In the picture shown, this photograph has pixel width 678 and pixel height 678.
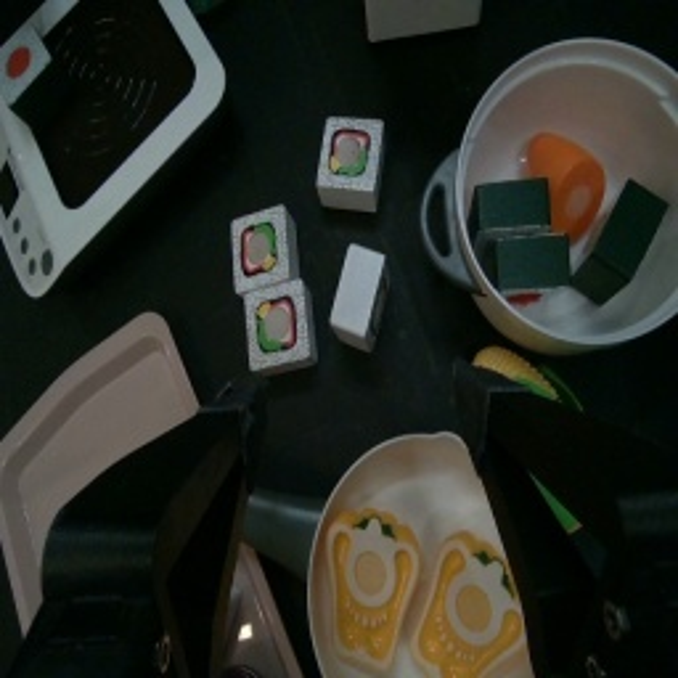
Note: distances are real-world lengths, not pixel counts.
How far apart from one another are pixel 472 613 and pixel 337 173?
19.2cm

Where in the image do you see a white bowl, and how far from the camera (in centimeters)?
(438, 215), 21.3 centimeters

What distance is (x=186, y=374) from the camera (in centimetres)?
26.3

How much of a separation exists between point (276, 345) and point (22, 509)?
0.197 meters

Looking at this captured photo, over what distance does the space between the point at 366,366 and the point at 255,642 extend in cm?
13.3

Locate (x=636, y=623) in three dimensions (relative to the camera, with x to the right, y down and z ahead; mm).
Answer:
(50, 36, 69)

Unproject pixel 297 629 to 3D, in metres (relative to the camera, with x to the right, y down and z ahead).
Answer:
(-0.024, 0.122, 0.231)

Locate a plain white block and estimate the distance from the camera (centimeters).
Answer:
(361, 295), 22.1 centimeters

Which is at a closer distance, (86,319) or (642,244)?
(642,244)

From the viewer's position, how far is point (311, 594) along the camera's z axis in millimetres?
204

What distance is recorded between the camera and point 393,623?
20.5 cm

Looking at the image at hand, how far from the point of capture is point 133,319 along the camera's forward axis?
0.898ft

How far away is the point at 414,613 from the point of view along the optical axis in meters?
0.208

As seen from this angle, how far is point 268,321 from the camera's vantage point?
24.4 cm

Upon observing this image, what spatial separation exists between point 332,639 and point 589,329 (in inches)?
7.30

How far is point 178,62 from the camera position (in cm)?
27.4

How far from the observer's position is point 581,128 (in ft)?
0.754

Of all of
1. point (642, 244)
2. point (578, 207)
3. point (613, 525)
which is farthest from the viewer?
point (578, 207)

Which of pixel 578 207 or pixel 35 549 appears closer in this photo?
pixel 578 207
